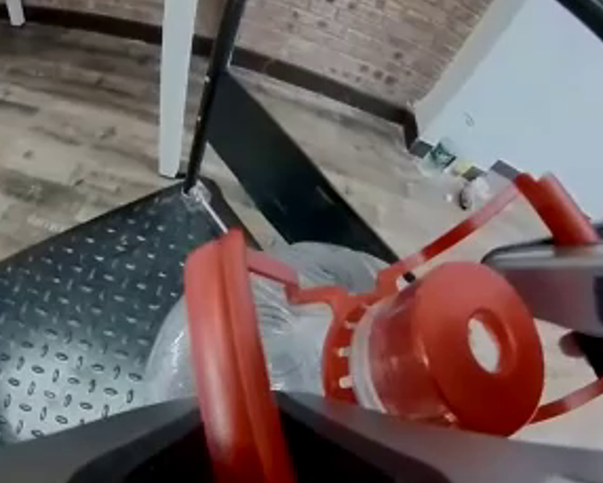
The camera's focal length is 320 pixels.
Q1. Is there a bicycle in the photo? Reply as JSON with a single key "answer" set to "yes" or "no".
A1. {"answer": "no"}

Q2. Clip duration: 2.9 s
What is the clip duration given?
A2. 2.9 s

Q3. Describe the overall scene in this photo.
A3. A red plastic object with curved arms and a rounded, clear-sided part fills the foreground, with crinkled clear plastic behind it. To the left is a black textured metal surface, and beyond it are a wood-look floor and a brick wall. A few small items lie on the floor near a pale surface at the right.

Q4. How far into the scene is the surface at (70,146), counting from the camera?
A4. About 32.5 inches

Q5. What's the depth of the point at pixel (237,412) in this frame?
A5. About 2.8 inches

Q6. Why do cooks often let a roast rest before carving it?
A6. Resting helps the meat hold on to more of its juices when it is cut.

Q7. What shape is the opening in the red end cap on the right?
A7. The opening is a rounded oval.

